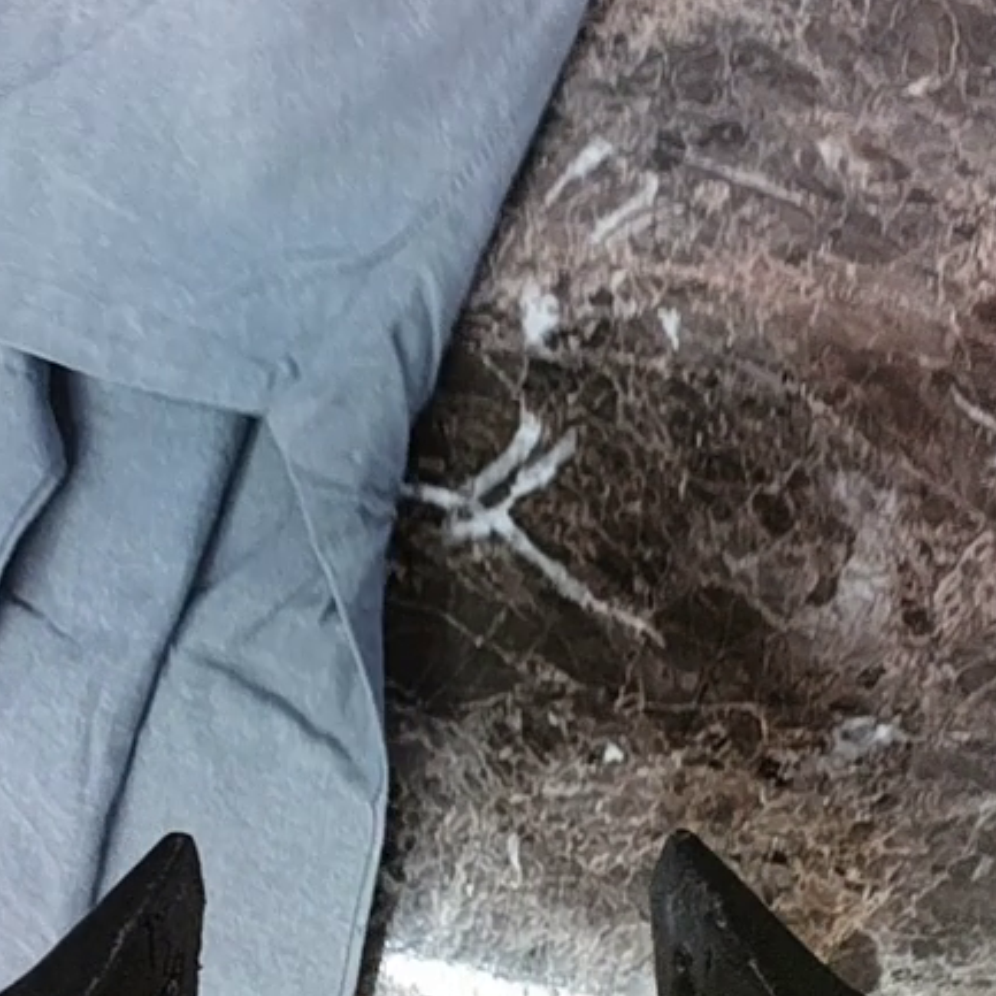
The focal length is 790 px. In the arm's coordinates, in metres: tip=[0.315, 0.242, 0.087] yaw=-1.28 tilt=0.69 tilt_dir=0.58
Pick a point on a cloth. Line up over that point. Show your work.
Cloth: at (132, 198)
Spot straight below the gripper: (508, 778)
Gap right in the image ≈ -0.100 m
Gap up in the image ≈ 0.150 m
Image right, in the arm's axes = (cos(yaw), sin(yaw)) = (cos(-1.28), sin(-1.28)) = (0.287, -0.958)
Image up, in the arm's axes = (-sin(yaw), cos(yaw)) = (0.958, 0.287)
Move = gap right × image right + gap up × image up = -0.100 × (0.287, -0.958) + 0.150 × (0.958, 0.287) = (0.115, 0.139) m
Goal = tip + move = (0.315, 0.242) + (0.115, 0.139) = (0.430, 0.381) m
Length of the move = √(0.115² + 0.139²) = 0.180 m
Lined up before the move (within 0.02 m)? 0.180 ≥ 0.02, so no
